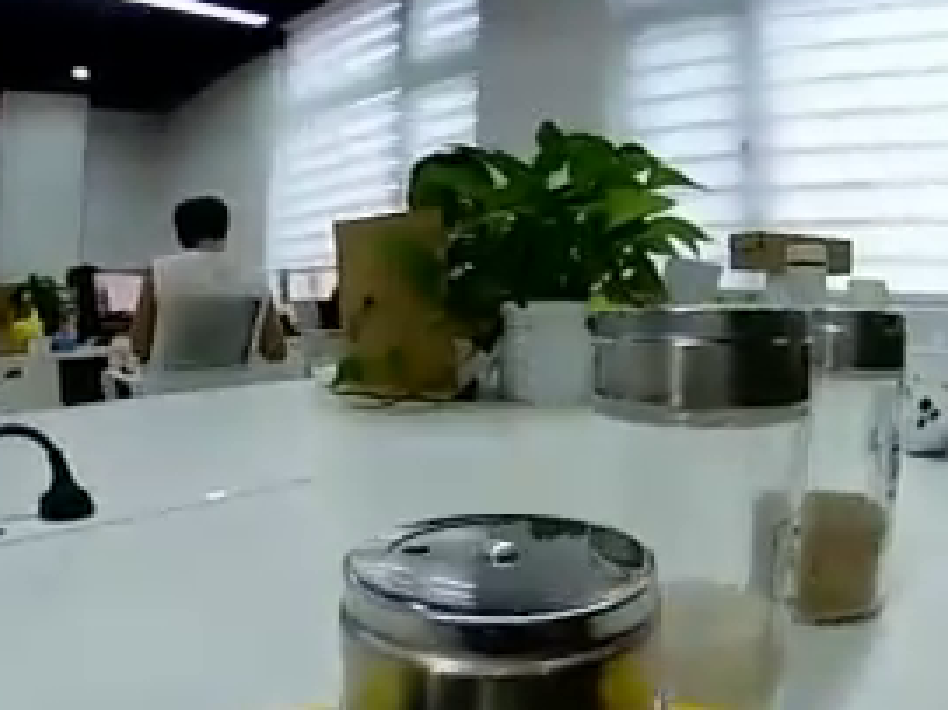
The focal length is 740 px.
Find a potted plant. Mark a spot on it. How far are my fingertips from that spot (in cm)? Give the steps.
Where the fingertips would meet: at (496, 679), depth ~ 12.4 cm
Potted plant: at (561, 229), depth ~ 85.0 cm
Forward = object depth - fingertip depth = 85.0 - 12.4 = 72.6 cm
Right of the fingertips ~ 6.1 cm
Down from the fingertips ~ -24.6 cm
Straight-line distance = sqrt(forward**2 + right**2 + down**2) = sqrt(72.6**2 + 6.1**2 + (-24.6)**2) = 76.9 cm
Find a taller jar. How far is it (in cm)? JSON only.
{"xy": [701, 386], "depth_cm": 15.6}
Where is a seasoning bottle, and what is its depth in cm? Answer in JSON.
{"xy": [498, 708], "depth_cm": 8.3}
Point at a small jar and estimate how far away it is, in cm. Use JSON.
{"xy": [848, 505], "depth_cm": 25.2}
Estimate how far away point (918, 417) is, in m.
0.57
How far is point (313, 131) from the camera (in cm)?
382.0
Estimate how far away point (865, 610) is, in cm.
25.9
